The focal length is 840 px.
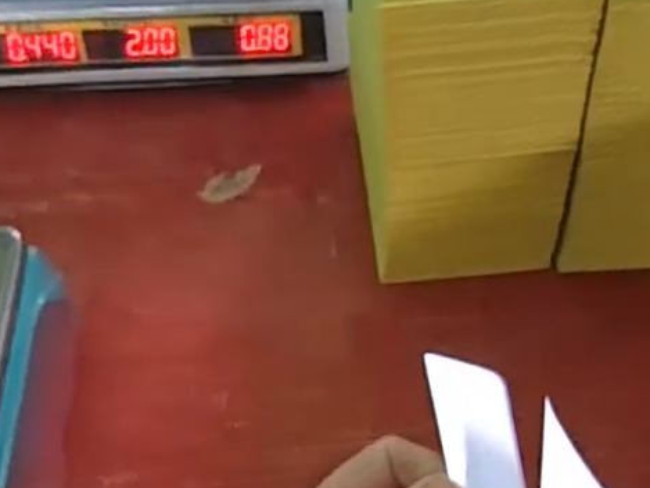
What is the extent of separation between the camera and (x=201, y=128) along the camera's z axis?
26.43 inches

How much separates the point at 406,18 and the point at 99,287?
271 mm

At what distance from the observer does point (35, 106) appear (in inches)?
26.72

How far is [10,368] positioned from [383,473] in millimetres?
227

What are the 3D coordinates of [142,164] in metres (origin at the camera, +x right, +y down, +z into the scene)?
(-0.136, -0.060, 0.652)

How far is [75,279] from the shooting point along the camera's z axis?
0.56 m

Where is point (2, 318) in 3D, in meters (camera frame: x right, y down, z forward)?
(-0.159, 0.037, 0.441)

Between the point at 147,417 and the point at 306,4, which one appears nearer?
the point at 147,417

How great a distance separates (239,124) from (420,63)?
26.1cm

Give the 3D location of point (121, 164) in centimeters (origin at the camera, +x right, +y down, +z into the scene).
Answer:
(-15.1, -6.0, 65.3)

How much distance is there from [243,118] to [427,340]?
25.2 cm

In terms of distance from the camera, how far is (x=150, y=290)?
0.56 meters

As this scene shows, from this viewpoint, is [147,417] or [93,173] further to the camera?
[93,173]

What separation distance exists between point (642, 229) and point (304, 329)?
235mm

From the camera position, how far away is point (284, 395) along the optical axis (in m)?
0.52

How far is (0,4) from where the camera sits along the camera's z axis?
0.64 m

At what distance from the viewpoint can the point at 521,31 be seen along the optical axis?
0.43 meters

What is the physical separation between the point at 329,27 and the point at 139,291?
24.6cm

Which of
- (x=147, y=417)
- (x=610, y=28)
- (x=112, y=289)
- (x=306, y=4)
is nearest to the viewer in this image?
(x=610, y=28)

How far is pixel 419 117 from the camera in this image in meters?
0.46

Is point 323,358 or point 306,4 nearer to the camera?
point 323,358

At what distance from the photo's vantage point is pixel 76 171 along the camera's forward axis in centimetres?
65.1

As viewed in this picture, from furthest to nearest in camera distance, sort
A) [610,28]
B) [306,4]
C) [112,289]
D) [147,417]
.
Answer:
1. [306,4]
2. [112,289]
3. [147,417]
4. [610,28]
